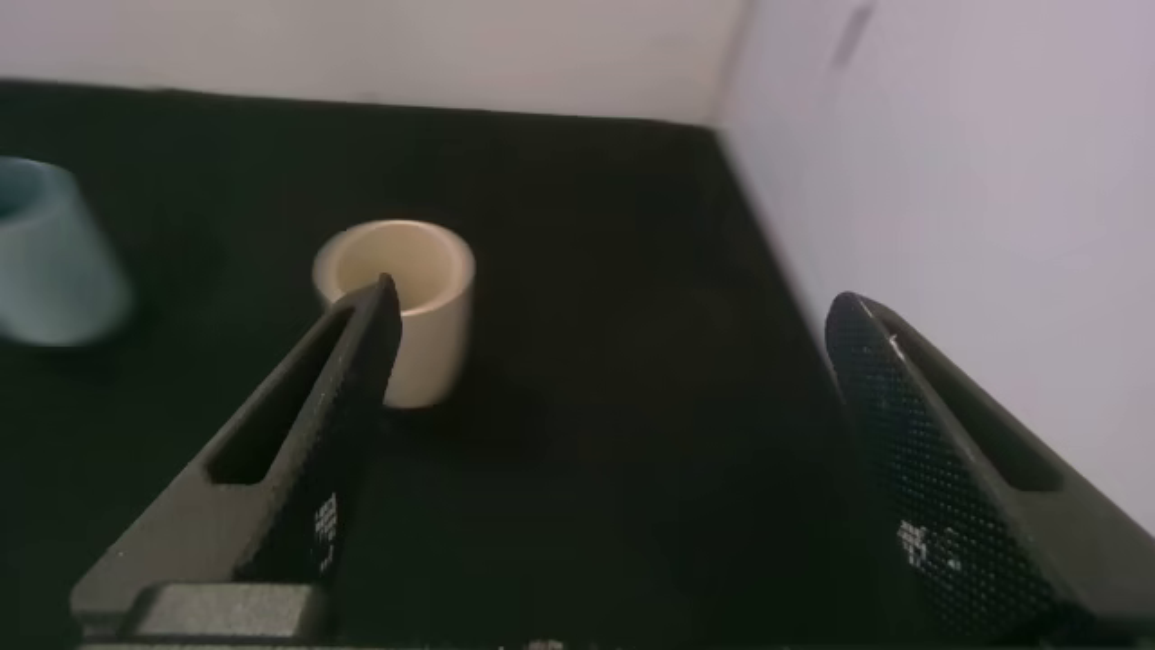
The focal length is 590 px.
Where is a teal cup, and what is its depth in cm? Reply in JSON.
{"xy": [51, 251], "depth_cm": 34.5}
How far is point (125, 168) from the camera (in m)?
0.493
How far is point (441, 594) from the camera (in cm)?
31.3
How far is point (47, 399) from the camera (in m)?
0.355
